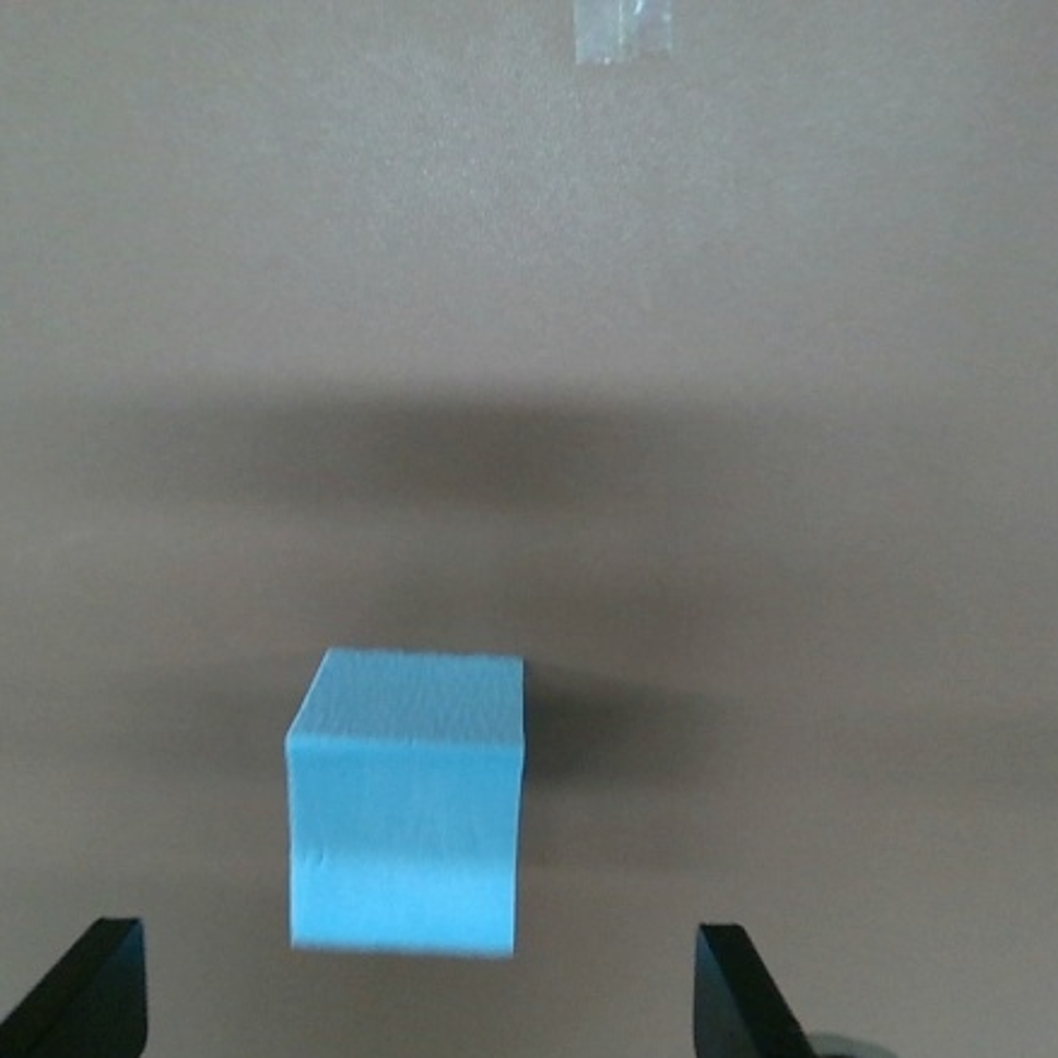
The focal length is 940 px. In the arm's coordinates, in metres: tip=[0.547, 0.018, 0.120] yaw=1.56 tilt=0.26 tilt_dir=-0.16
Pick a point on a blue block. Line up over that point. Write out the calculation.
Blue block: at (408, 803)
Going straight down, the gripper lands at: (453, 719)
Gap right in the picture ≈ -0.012 m
Gap up in the picture ≈ -0.017 m
Picture right, in the arm's axes = (cos(yaw), sin(yaw)) = (cos(1.56), sin(1.56)) = (0.011, 1.000)
Picture up, in the arm's axes = (-sin(yaw), cos(yaw)) = (-1.000, 0.011)
Move = gap right · picture right + gap up · picture up = -0.012 · (0.011, 1.000) + (-0.017) · (-1.000, 0.011) = (0.017, -0.012) m
Target = tip + move = (0.547, 0.018) + (0.017, -0.012) = (0.564, 0.006) m
Distance to move = √(0.017² + (-0.012)²) = 0.021 m
Lined up before moving (within 0.02 m)? 0.021 ≥ 0.02, so no
